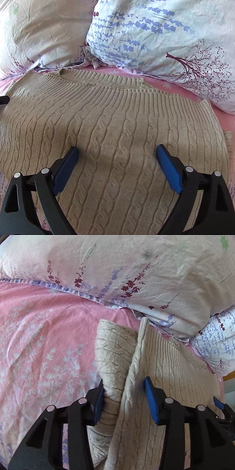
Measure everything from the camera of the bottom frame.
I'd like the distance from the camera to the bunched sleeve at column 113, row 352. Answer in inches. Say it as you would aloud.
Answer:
five inches
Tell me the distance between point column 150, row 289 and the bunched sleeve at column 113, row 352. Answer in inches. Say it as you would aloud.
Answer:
four inches
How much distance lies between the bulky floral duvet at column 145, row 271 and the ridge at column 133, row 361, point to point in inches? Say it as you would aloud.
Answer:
four inches
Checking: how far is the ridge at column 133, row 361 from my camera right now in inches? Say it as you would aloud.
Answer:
five inches
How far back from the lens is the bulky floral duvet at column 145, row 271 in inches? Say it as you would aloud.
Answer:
four inches
